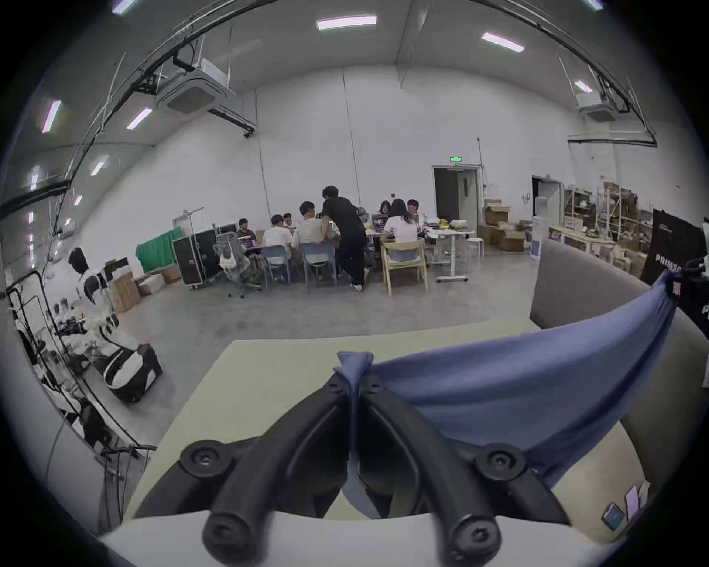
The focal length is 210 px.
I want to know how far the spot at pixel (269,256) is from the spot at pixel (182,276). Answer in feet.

9.6

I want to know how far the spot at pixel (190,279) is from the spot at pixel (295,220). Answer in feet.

10.4

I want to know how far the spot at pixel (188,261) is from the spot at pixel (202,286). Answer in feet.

2.6

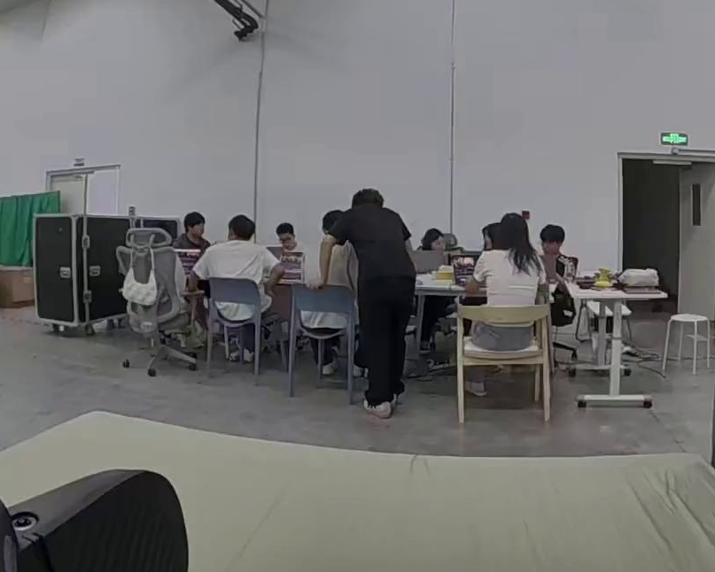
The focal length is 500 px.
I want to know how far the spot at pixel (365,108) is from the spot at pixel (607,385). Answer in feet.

14.3

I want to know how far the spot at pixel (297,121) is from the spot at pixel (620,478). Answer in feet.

19.5

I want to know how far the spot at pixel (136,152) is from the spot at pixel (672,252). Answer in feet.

25.6

